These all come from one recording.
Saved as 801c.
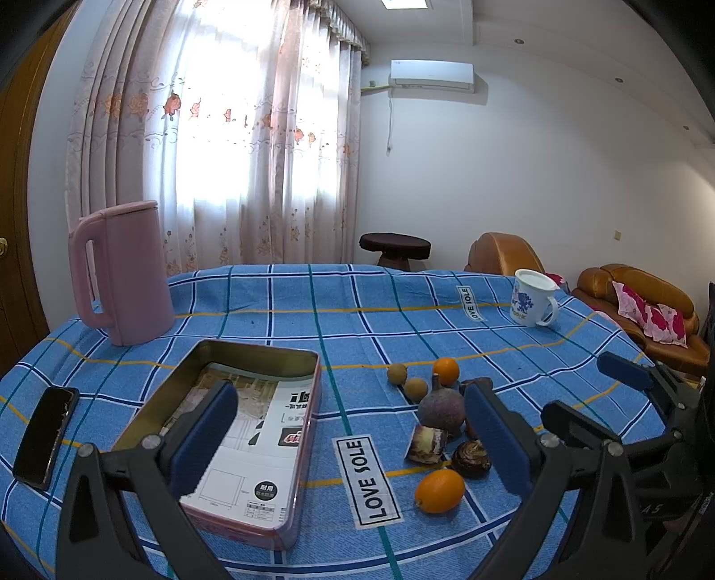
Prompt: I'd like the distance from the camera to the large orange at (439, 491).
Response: 156 millimeters

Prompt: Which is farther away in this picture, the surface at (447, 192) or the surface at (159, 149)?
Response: the surface at (447, 192)

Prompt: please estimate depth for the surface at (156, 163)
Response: 755 millimeters

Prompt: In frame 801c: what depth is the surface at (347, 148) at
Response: 2148 millimeters

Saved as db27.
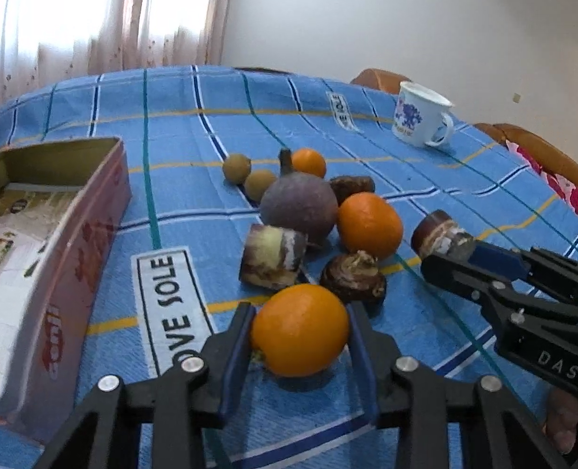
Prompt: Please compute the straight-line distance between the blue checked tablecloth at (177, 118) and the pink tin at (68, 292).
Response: 303 millimeters

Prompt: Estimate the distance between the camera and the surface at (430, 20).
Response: 1741 millimeters

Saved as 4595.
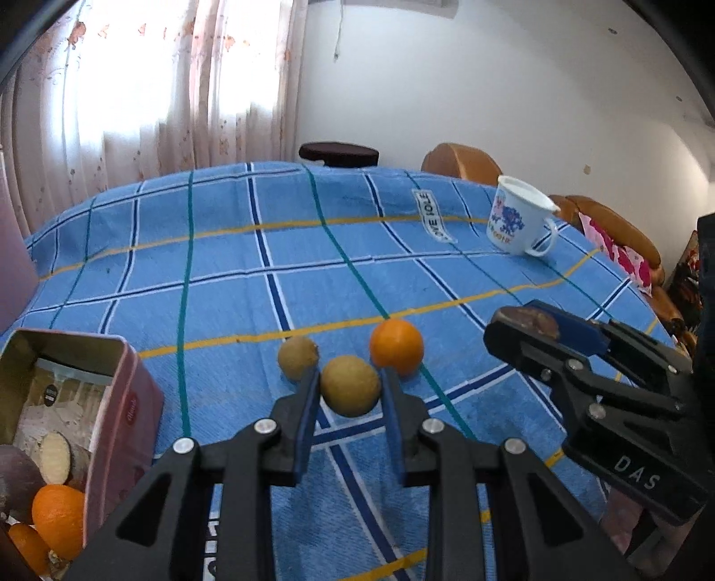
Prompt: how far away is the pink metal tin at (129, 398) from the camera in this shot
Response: 95 millimeters

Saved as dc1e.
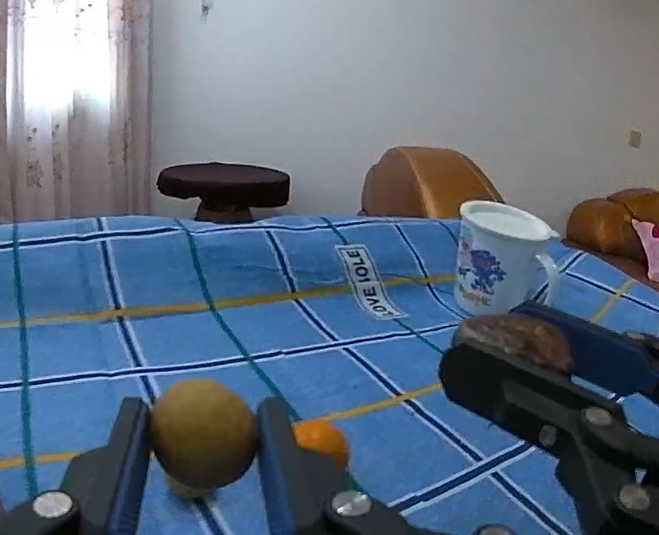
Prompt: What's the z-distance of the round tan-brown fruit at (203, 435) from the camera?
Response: 102 millimeters

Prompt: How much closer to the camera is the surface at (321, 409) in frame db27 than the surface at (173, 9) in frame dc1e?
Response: 2148 millimeters

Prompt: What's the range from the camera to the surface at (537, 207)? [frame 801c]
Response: 2008 millimeters

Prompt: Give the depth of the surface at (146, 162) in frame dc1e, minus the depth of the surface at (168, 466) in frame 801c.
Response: 2302 millimeters

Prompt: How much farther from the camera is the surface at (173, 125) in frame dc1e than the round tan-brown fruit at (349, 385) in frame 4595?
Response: 2331 millimeters

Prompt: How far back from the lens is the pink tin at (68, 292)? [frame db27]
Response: 100 millimeters

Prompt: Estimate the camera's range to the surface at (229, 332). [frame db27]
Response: 93 millimeters

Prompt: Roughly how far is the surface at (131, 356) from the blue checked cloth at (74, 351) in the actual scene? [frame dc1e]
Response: 42 millimeters

